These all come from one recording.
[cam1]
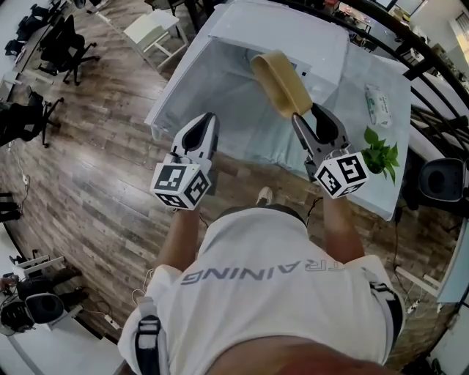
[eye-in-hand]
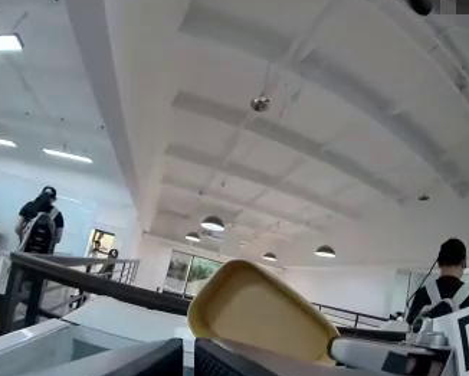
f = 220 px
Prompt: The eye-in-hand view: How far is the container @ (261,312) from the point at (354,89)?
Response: about 3.26 m

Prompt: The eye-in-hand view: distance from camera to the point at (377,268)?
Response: about 5.21 m

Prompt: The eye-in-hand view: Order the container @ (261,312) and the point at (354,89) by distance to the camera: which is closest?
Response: the container @ (261,312)

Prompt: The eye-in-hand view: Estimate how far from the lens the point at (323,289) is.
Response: about 5.97 m

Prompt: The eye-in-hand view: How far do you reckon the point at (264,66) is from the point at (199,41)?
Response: about 0.88 m

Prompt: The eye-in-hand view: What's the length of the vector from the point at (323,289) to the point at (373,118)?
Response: about 5.00 m

